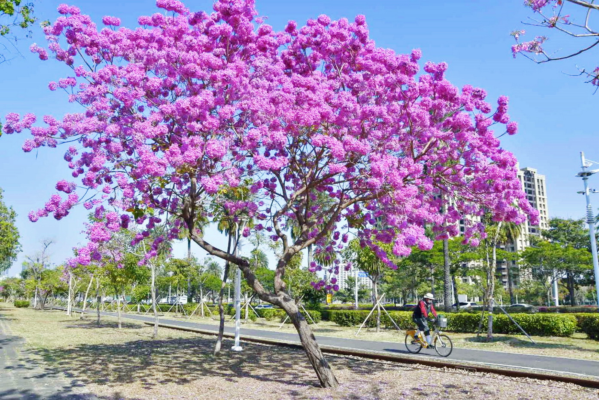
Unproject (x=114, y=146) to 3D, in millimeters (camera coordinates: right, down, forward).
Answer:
(-3307, -958, 7883)

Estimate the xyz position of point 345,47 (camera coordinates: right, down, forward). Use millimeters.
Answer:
(1050, -3458, 9969)

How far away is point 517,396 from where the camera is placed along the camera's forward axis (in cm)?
773

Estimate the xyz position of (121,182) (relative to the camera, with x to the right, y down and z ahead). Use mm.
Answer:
(-3037, -296, 7500)

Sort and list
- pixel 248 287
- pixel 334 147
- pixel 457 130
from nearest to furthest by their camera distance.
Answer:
pixel 334 147 < pixel 457 130 < pixel 248 287

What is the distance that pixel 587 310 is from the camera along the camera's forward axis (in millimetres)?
46219

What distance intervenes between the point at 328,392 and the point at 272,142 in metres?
4.65

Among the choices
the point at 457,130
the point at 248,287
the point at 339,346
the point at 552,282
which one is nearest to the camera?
the point at 457,130

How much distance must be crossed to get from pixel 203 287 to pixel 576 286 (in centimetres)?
5809

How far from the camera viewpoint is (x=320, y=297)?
37.4m

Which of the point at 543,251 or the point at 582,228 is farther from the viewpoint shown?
the point at 582,228

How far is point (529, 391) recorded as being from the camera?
26.7 ft

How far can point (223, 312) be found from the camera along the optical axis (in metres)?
14.6

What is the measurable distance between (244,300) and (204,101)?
106 feet

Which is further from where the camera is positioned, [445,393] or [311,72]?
[311,72]

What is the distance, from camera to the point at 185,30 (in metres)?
9.04

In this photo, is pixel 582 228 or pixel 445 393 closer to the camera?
pixel 445 393

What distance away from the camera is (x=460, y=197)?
10.3m

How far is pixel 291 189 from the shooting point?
11.5 metres

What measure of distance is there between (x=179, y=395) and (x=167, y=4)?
7.63m

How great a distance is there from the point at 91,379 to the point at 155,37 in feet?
23.7

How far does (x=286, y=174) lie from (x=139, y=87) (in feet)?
13.0

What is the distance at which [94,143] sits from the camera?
27.3ft
